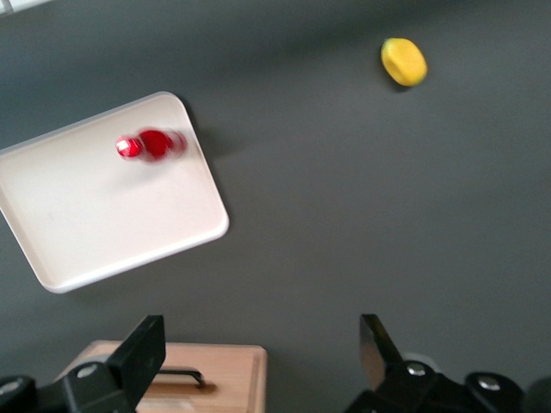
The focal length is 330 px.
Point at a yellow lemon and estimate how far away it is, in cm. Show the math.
Location: (403, 62)
Edges: (384, 41), (422, 80)
Apparent span = √((422 − 384)² + (80 − 41)²) = 54 px
True span ≈ 8.9 cm
Distance from the camera = focal length × true span / apparent span = 330 × 8.9 / 54 = 54.4 cm
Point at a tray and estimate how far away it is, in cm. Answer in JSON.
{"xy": [103, 232], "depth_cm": 59.9}
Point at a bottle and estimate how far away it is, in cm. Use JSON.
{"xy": [153, 144], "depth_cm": 45.2}
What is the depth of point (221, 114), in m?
0.570
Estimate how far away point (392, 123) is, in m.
0.582
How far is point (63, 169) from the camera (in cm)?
57.5
